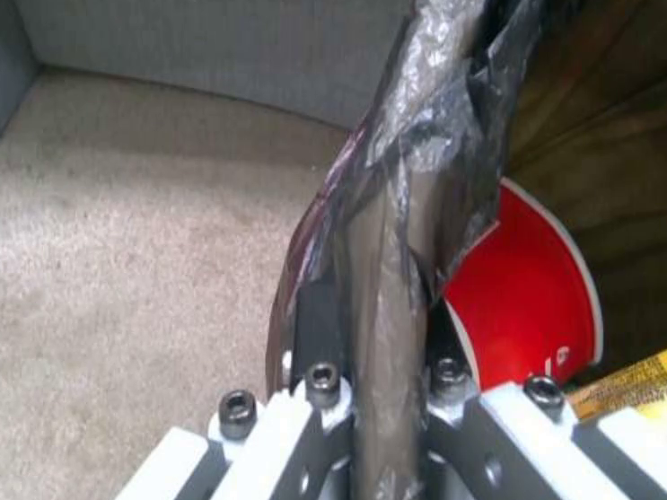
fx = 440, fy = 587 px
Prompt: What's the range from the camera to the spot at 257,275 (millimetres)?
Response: 508 millimetres

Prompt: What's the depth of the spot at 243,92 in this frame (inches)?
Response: 25.4 inches

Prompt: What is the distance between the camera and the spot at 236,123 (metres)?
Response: 0.633 metres

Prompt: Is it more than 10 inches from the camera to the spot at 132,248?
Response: yes

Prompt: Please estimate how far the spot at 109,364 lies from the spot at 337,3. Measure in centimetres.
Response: 40.7 centimetres

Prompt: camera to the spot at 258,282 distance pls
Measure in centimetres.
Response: 50.2 centimetres

